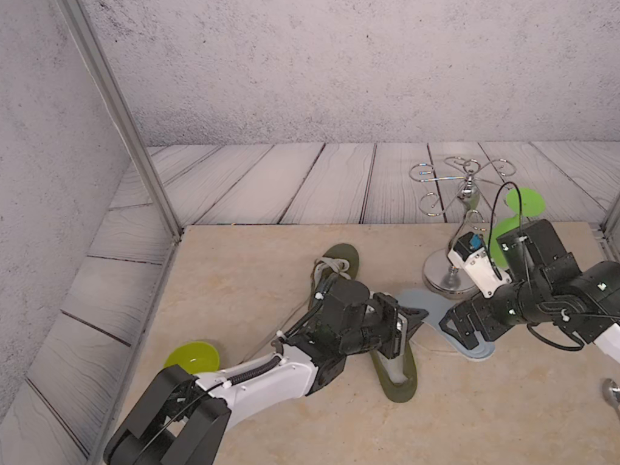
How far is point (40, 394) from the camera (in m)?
0.758
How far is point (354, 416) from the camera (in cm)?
90.9
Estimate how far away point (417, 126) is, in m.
1.054
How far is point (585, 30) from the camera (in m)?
0.888
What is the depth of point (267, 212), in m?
1.248
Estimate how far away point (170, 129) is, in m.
1.047
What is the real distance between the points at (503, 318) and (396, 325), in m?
0.191
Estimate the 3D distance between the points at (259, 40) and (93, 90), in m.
0.353
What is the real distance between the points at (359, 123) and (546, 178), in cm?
49.3
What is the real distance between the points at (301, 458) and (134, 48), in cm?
86.1
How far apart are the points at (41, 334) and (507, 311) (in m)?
0.746
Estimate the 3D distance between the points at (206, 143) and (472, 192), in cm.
62.5
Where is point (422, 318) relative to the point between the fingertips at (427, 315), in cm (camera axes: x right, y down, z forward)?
-1.4, 0.1, -3.0
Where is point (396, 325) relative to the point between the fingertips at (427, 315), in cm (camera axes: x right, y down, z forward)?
-6.1, 0.7, -7.9
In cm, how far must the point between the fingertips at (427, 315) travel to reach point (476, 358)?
14.2
